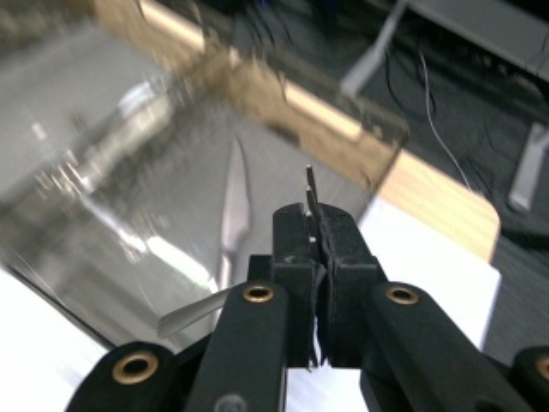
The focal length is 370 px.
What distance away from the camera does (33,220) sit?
0.915 ft

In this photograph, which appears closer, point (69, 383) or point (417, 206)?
point (69, 383)

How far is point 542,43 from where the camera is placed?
1.213 metres

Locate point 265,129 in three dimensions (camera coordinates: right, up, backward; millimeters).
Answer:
(-10, 77, -376)

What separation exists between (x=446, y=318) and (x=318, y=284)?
28mm

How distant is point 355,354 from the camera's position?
7.8cm

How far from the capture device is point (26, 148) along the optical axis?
12.28 inches

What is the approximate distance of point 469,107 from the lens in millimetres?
1545

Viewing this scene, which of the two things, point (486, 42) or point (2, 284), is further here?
point (486, 42)

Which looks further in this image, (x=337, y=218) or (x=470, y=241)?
(x=470, y=241)

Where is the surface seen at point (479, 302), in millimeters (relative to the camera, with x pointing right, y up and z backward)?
(177, -84, -323)

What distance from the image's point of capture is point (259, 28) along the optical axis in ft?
5.213

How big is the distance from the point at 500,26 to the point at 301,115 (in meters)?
1.242

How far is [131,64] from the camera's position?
38.4 cm

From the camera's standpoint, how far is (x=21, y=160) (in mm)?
305

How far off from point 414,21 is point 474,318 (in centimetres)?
169.6

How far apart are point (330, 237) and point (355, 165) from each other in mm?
289
